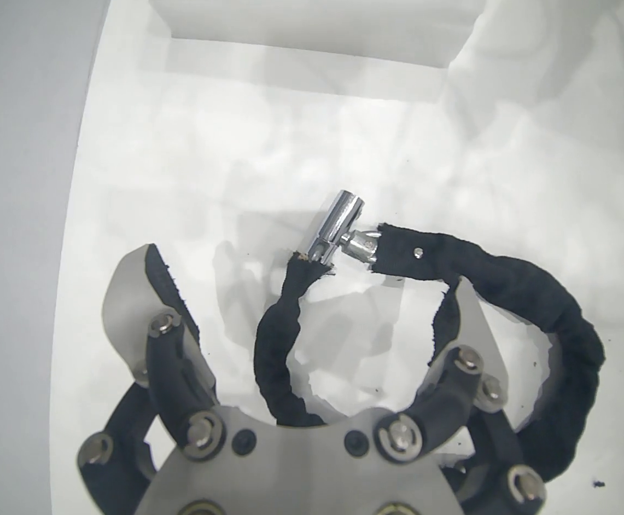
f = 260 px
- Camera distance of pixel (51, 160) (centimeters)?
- 17.9 cm
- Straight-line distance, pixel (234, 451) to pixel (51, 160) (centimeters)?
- 24.7 cm
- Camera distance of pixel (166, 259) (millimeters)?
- 194 mm
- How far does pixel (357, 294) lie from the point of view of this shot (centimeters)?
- 18.4 cm
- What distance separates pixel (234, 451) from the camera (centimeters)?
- 5.6 cm
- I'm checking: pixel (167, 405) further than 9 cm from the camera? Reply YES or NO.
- NO
